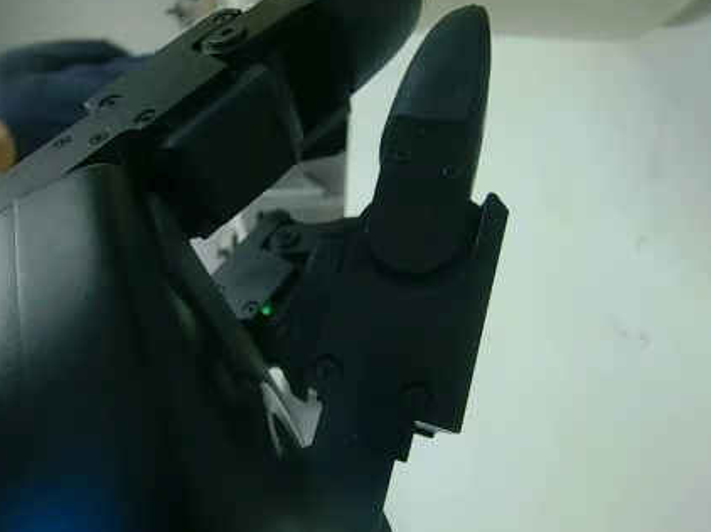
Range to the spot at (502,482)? about 356 millimeters
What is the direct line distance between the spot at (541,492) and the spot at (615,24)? about 254 millimeters
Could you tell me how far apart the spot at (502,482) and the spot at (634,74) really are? about 267 millimeters
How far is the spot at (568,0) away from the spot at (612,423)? about 187 millimeters
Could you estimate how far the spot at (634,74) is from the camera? about 222 millimeters
